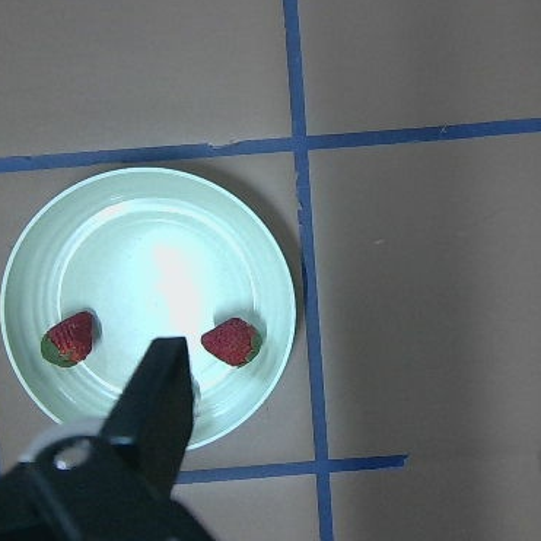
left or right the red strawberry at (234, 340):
left
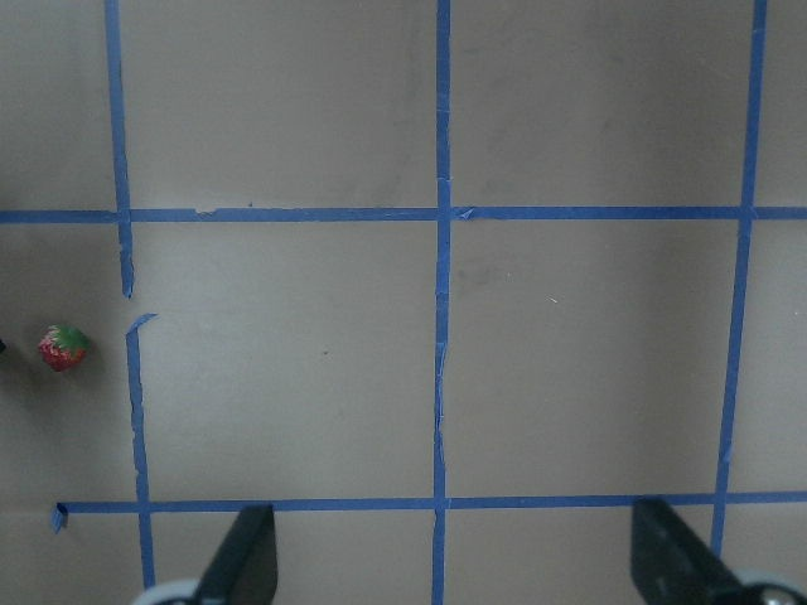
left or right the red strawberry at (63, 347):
left
